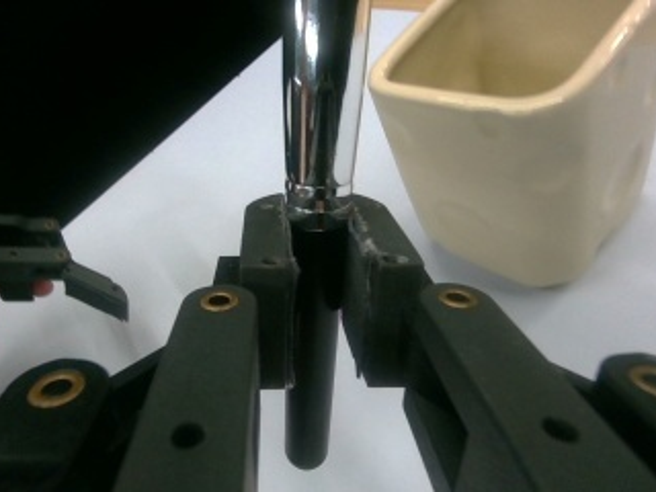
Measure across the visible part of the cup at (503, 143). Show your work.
True size ≈ 10.0 cm
Endpoints: (390, 143), (650, 143)
Size in pixels = 650 - 390 = 260 px
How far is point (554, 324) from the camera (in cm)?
19.2
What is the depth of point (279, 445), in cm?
21.7
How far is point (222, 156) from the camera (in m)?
0.400
